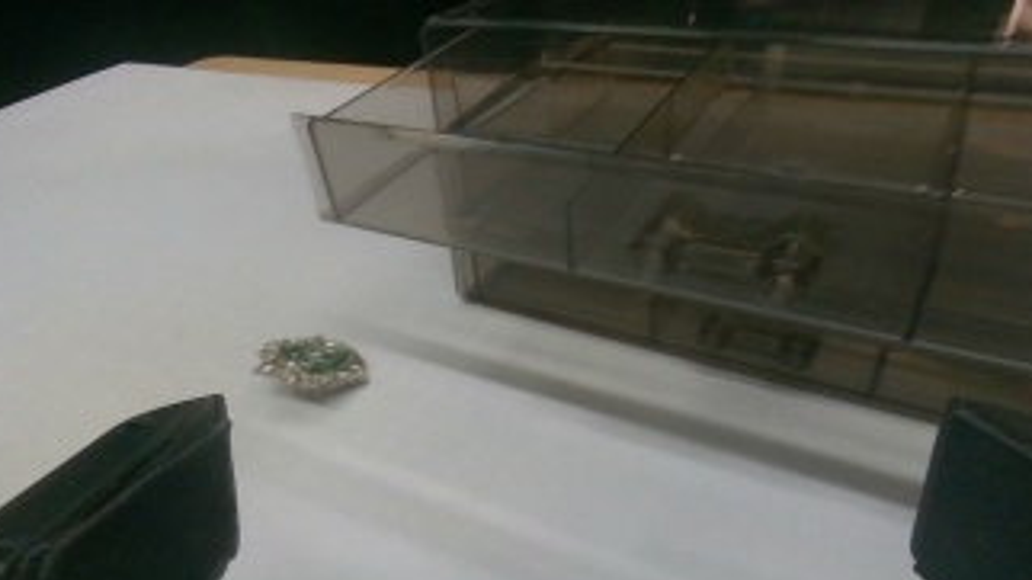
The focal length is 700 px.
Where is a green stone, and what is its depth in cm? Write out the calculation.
Pixel: (312, 366)
Edges: (258, 368), (366, 368)
Apparent span = 366 - 258 = 108 px
True span: about 3.7 cm
Distance = focal length * true span / apparent span = 700 * 3.7 / 108 = 24.0 cm
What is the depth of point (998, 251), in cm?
11.9
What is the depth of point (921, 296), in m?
0.12
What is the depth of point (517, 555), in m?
0.19
